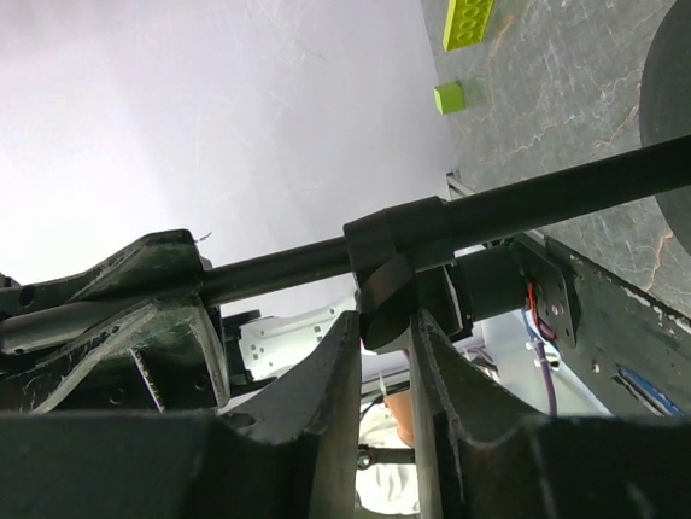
Prompt: distance camera the pole at pixel (x=558, y=199)
(in inches)
Response: 6.1

Prompt: Farther one, point (x=41, y=362) or point (x=4, y=241)?
Response: point (x=4, y=241)

Prompt: I'd like the distance from the camera to point (x=474, y=353). (in inches)
Response: 32.3

Prompt: how far away is point (x=400, y=199) from the camera in this shot
(in inches)
Response: 29.8

Prompt: Measure how far the pole at pixel (x=558, y=199) and point (x=400, y=199) are from each other. (in inches)
Response: 23.9

